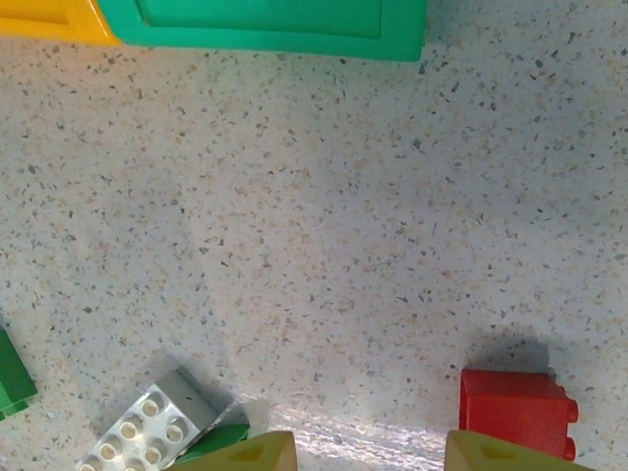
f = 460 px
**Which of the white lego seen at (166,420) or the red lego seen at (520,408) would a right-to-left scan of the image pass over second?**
the white lego

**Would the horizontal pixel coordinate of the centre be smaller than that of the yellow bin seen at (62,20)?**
no

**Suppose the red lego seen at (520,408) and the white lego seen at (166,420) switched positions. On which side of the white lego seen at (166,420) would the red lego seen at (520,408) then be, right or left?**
left

